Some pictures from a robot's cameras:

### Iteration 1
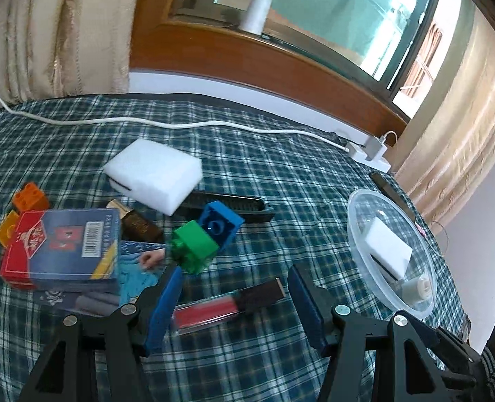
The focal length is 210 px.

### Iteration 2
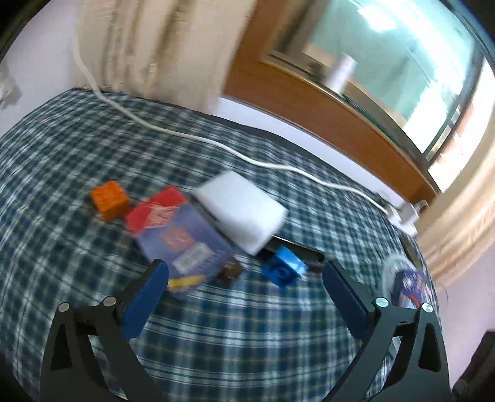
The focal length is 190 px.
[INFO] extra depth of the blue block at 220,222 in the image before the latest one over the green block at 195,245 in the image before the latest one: 1.0 in
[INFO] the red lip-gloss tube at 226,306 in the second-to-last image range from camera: 5.4 in
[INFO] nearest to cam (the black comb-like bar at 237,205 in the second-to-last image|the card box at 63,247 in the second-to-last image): the card box
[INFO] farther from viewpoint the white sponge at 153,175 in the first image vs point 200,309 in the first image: the white sponge at 153,175 in the first image
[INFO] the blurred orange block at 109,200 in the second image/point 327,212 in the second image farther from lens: point 327,212 in the second image
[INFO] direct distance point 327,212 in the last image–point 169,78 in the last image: 16.0 in
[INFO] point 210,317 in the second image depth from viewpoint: 5.5 in
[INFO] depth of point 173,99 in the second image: 13.8 in
